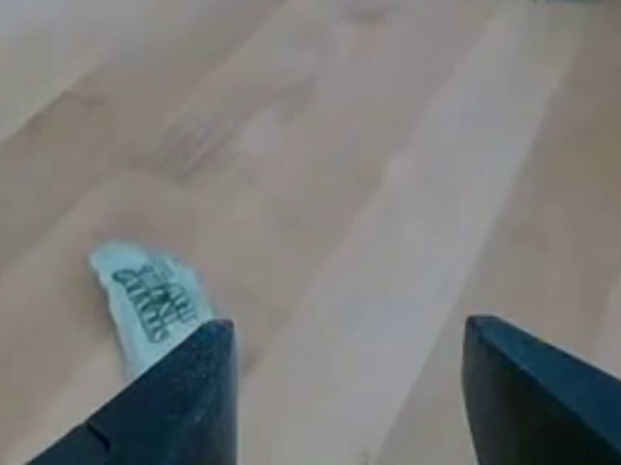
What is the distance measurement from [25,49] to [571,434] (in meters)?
0.334

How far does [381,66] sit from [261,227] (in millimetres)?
116

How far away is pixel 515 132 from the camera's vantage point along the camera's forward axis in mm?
341

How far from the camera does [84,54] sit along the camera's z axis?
1.163 feet

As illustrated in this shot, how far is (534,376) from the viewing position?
86 mm

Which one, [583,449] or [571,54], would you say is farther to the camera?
[571,54]

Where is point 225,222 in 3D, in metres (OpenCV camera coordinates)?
(-0.032, -0.004, 0.293)

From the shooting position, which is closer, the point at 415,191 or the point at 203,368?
the point at 203,368

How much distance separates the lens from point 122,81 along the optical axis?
1.130 feet

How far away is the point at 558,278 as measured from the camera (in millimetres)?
288

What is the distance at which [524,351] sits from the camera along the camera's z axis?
94 millimetres

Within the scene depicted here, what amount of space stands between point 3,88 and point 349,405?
206 millimetres

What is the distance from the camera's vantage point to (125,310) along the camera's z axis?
0.254 m

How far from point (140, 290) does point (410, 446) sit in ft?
0.324

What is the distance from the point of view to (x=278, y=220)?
296 millimetres

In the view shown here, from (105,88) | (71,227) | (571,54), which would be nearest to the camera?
(71,227)

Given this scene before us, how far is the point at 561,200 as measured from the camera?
31.4cm

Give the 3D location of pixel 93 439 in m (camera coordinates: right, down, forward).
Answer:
(-0.020, 0.019, 0.071)

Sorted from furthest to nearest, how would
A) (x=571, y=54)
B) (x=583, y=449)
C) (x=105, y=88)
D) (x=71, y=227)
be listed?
(x=571, y=54)
(x=105, y=88)
(x=71, y=227)
(x=583, y=449)

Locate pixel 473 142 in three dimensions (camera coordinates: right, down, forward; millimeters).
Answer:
(68, -38, 334)

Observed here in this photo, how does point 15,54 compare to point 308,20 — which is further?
point 308,20

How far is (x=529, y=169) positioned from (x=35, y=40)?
0.752 ft

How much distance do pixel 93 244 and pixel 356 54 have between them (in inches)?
6.30
